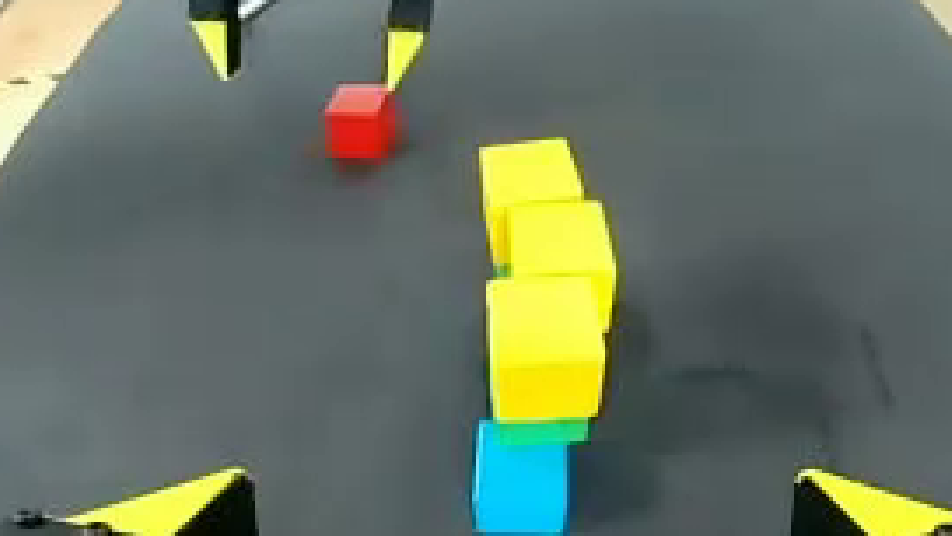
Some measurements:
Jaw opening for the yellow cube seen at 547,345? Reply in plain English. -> Something like 1.2 inches.
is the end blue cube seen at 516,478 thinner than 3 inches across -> yep
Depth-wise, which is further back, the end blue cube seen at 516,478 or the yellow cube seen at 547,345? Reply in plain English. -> The end blue cube is the farther one.
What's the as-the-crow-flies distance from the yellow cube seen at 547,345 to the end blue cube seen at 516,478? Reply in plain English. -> Roughly 2.5 inches in a straight line.
